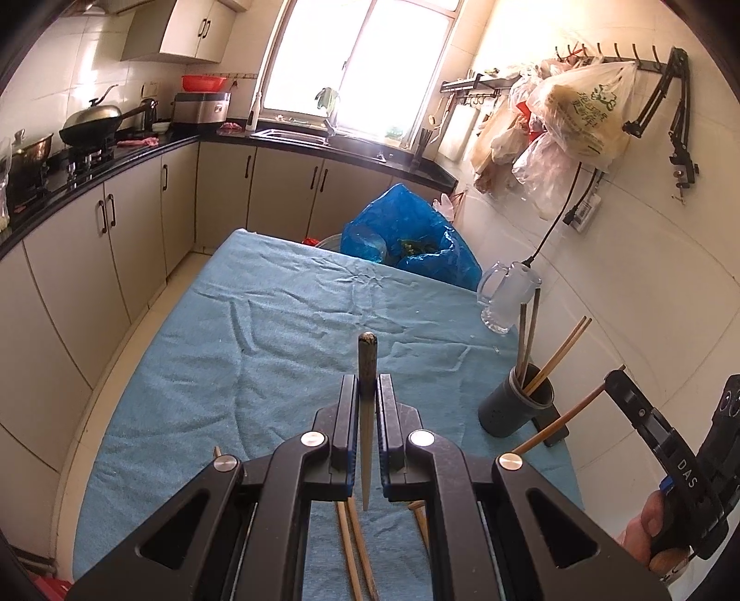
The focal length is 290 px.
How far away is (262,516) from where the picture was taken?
4.8 cm

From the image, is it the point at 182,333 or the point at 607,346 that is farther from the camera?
the point at 607,346

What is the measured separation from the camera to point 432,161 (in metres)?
1.74

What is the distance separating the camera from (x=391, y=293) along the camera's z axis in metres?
0.58

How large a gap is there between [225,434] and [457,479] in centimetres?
29.1

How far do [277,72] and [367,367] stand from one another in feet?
7.30

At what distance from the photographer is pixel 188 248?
1485 mm

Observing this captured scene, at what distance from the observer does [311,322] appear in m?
0.45

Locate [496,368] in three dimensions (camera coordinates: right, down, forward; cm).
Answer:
(24.8, 11.3, 50.0)

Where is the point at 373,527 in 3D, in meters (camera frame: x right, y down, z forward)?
(0.006, 0.233, 0.238)

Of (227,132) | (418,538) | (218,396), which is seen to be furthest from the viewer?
(227,132)

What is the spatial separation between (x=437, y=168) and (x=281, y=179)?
1.00m

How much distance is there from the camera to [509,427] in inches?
14.12

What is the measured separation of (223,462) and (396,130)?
6.950 feet

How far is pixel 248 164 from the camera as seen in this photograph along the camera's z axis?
4.184 ft

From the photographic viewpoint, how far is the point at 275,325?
0.42 metres

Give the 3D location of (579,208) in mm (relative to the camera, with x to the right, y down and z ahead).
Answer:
(562, -269, 565)

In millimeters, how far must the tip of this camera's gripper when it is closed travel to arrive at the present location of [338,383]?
257

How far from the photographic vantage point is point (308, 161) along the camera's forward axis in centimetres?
130.0

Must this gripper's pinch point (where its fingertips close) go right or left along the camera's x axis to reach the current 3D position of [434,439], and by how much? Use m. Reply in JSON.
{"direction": "right", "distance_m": 0.021}

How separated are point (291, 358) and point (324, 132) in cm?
175.4

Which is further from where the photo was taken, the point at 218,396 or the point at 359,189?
the point at 359,189

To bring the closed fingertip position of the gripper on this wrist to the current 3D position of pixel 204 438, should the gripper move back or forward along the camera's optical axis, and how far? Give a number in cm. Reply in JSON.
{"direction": "forward", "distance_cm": 12.2}

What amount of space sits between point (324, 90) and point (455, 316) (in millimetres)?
1567

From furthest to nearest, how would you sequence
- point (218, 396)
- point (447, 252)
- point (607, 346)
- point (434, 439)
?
point (447, 252), point (607, 346), point (218, 396), point (434, 439)

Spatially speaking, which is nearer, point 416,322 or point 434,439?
point 434,439

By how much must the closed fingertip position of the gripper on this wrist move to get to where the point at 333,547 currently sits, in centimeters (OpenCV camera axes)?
(-3.4, 20.3, 7.9)
